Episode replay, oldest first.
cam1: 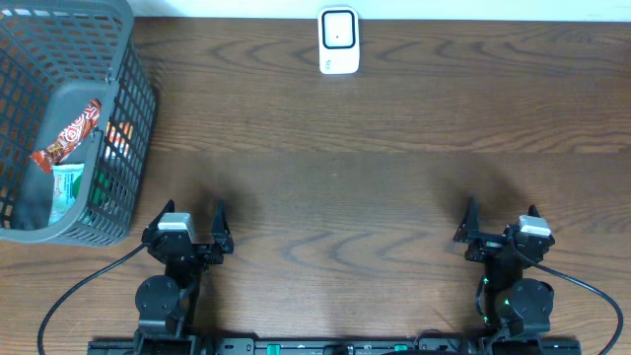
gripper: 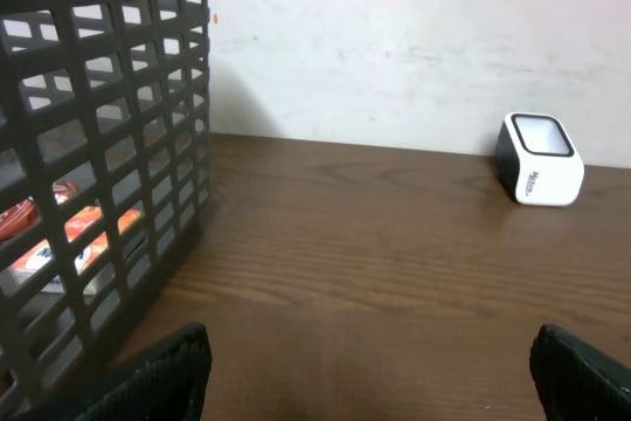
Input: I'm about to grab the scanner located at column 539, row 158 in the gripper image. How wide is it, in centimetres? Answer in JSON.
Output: {"answer_cm": 12.3}
